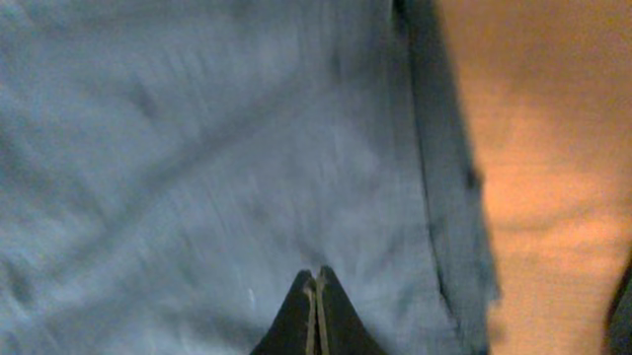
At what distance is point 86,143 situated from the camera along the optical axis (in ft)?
0.691

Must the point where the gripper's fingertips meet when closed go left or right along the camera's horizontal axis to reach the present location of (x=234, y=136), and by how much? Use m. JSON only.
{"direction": "left", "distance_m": 0.048}

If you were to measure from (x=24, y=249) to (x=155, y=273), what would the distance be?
0.100 metres

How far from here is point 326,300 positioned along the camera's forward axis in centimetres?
7.1

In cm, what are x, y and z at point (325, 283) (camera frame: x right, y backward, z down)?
(0.3, -8.1, 2.7)

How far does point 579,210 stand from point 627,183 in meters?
0.027

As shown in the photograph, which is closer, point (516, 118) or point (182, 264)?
point (516, 118)

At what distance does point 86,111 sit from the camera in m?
0.208

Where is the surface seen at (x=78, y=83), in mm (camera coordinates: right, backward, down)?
(-153, -206, -61)

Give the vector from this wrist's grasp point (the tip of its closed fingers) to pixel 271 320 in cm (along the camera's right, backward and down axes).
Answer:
(-2.8, -11.6, 6.1)

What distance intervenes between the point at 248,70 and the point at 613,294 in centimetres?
24.9

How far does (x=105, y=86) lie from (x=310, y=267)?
0.176 m

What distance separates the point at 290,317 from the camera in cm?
6.5

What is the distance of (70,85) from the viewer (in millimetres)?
207

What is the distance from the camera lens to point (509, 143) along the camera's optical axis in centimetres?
17.9

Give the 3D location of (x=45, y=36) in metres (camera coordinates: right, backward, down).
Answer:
(-0.173, -0.205, -0.090)

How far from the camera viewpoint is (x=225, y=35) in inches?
7.50

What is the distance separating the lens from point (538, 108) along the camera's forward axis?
175 mm

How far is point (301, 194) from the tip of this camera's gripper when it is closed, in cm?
10.6

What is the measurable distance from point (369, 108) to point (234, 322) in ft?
0.540

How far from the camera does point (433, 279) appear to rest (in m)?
0.194

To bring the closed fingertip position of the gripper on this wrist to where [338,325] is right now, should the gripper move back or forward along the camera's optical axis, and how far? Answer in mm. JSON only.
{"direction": "back", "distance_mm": 34}

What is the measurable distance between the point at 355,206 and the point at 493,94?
9.9 centimetres
